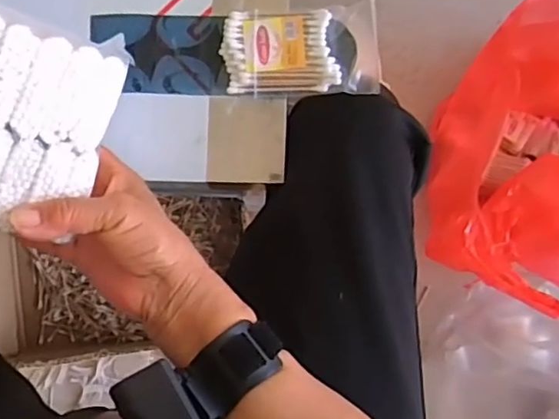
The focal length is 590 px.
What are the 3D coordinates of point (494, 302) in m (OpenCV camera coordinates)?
(0.316, 0.138, 0.857)

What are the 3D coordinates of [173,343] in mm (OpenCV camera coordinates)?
(-62, 78, 339)

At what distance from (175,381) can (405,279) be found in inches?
6.96

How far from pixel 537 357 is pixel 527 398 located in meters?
0.06

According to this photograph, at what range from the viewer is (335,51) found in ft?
1.41

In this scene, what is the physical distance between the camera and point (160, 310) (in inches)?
13.39

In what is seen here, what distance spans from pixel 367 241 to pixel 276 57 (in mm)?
150

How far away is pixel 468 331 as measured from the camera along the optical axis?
83.6 centimetres

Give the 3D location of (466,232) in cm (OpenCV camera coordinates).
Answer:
(21.6, 2.7, 67.6)

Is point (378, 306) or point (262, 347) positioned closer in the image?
point (262, 347)

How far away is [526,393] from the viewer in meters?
0.78

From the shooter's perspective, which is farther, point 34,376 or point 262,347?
point 34,376

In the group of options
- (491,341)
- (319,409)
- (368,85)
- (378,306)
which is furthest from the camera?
(491,341)

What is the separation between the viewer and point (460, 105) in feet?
2.70

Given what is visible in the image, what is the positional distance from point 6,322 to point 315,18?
604mm

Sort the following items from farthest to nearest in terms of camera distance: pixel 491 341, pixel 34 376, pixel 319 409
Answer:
pixel 491 341 > pixel 34 376 > pixel 319 409

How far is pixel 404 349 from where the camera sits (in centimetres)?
37.9

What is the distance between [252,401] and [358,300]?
10.0 cm

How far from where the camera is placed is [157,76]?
1.440 ft

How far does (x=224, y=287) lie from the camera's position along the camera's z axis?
0.34 metres

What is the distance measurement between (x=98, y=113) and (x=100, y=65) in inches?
1.04

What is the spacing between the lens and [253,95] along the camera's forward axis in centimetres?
43.3

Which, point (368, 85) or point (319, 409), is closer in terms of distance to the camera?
point (319, 409)
